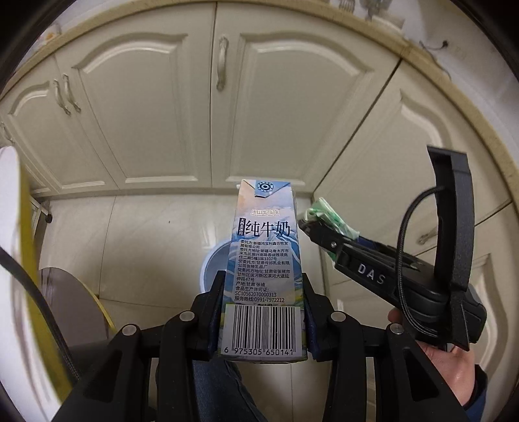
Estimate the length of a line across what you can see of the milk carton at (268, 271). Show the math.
Actual size ≈ 3.9 cm
Opposite edges: (226, 271), (301, 271)
Size in the image = 301 - 226 = 75 px
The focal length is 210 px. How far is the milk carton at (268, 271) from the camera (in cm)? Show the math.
Distance = focal length · actual size / size in the image = 210 · 3.9 / 75 = 10.9 cm
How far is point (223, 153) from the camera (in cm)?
66.0
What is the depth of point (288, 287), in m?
0.099
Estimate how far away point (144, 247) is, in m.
0.764
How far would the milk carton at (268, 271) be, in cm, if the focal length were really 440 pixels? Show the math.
Distance = focal length · actual size / size in the image = 440 · 3.9 / 75 = 22.9 cm
